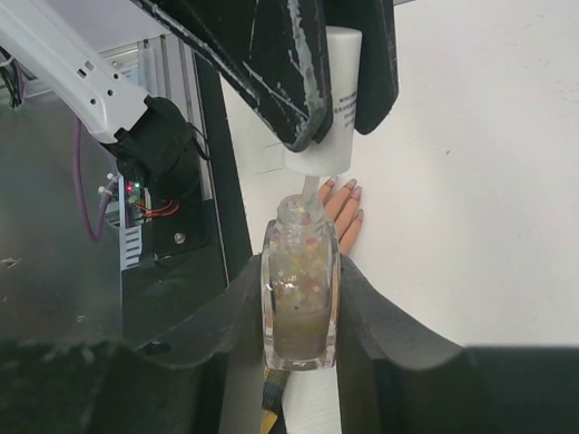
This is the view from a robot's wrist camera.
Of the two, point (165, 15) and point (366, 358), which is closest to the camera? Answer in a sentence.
Of point (165, 15) and point (366, 358), the camera is closer to point (366, 358).
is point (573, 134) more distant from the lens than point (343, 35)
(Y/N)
Y.
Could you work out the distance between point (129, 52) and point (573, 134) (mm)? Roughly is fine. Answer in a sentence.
From point (129, 52) to point (573, 134) it is 682 mm.
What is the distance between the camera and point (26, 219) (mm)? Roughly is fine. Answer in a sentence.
From the look of it, point (26, 219) is 602 mm from the camera.
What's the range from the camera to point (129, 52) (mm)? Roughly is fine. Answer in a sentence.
From where the picture was taken, point (129, 52) is about 735 mm away.
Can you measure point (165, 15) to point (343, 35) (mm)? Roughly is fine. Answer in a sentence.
distance from point (165, 15) to point (343, 35) is roughly 41 mm
